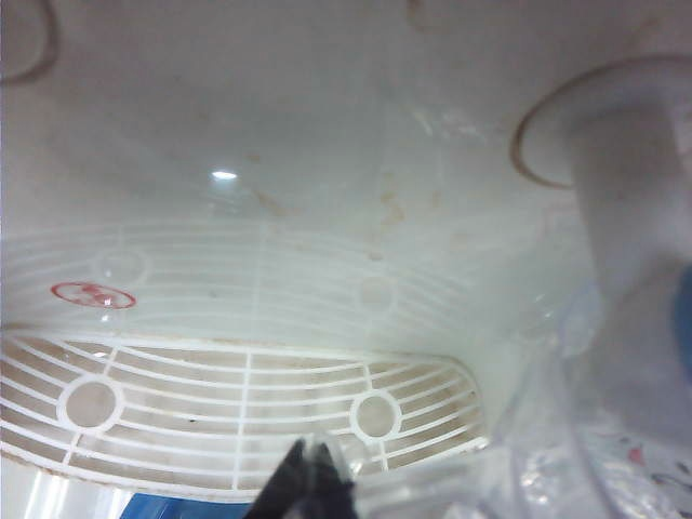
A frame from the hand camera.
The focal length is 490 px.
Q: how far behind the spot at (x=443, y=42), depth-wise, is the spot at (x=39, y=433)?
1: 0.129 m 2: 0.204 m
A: 1
